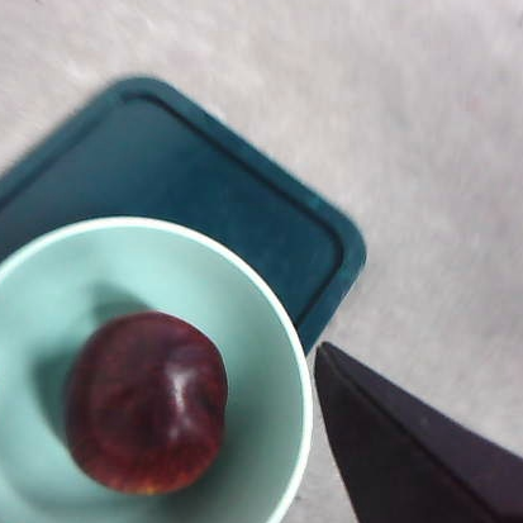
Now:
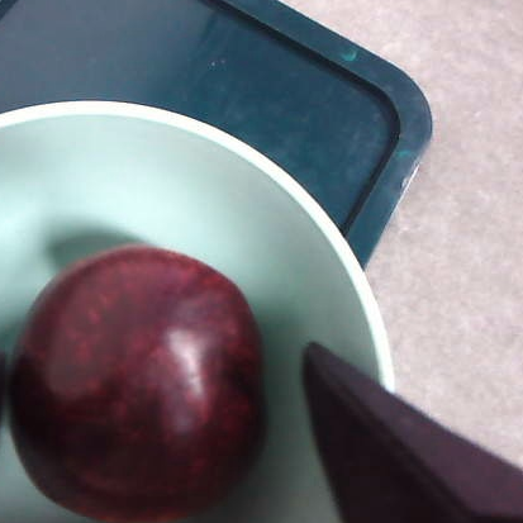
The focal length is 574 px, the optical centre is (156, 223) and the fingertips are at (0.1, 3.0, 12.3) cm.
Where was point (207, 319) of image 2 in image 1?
[190, 360]
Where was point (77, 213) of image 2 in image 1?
[116, 287]
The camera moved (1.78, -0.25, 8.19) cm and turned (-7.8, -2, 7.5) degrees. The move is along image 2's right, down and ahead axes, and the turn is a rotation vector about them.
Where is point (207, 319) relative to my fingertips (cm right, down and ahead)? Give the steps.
In image 1: (190, 360)
Lens distortion: small
Corrected for the turn = (190, 360) rotated by (7.8, 2, -7.5) degrees = (221, 273)
Shift in y = 273 - 319 = -46 px
Pixels from centre = 273 - 223 = 50 px
Depth = (focal length * move down - pixels from centre * move ahead) / shift = (574 * (-0.25) - 50 * 8.19) / (-46) = (-143.5 - 409.5) / (-46) = -553 / (-46) = 12.0 cm
Right of the camera = (x - centre x) * depth / focal length = (207 - 156) * 12.0 / 574 = 1.1 cm
Down from the camera = (y - centre y) * depth / focal length = (319 - 223) * 12.0 / 574 = 2.0 cm
Offset = (right, down, depth) - fingertips = (1.1, 2.0, 12.0) - (0.1, 3.0, 12.3) = (1.0, -1.0, -0.3) cm
Between the fingers? yes
